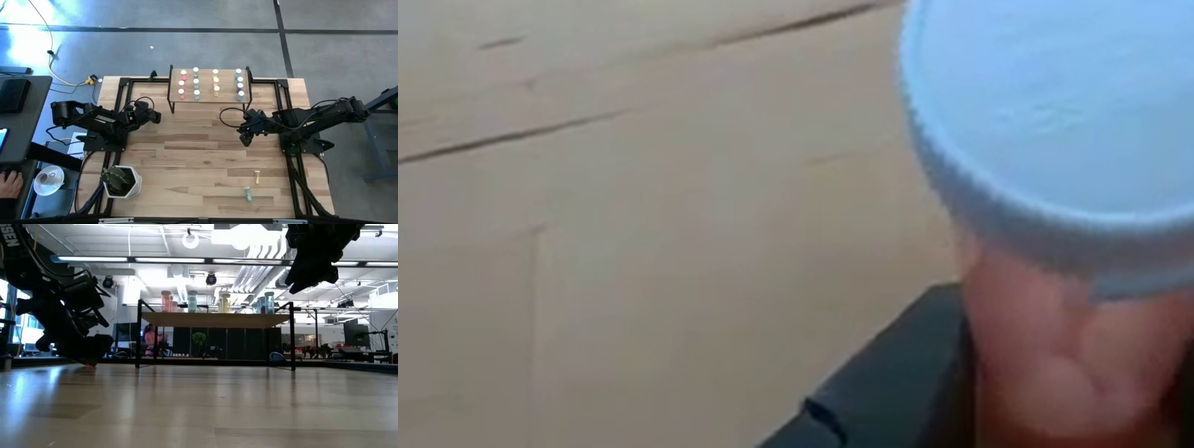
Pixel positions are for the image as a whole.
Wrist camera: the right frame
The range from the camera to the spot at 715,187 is 13 cm.
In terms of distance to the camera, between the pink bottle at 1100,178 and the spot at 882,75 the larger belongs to the spot at 882,75.
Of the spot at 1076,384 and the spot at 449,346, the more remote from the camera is the spot at 449,346.
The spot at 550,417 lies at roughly 12 cm from the camera.
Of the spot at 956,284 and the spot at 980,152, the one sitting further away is the spot at 956,284.
